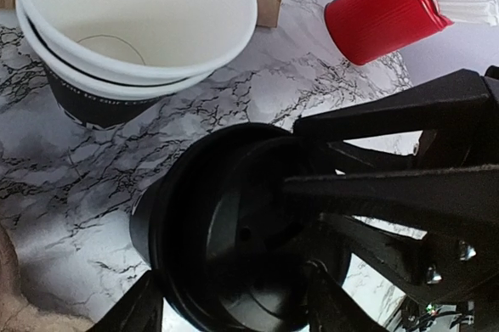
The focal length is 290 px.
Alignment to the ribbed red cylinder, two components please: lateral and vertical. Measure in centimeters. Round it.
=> I'd say 19 centimetres right and 10 centimetres up.
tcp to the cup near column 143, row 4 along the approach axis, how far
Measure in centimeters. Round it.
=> 10 centimetres along the approach axis.
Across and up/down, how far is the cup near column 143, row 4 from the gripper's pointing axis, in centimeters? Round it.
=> You'd move 5 centimetres left and 9 centimetres up.
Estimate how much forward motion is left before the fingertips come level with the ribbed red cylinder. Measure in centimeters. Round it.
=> Estimated 26 centimetres.
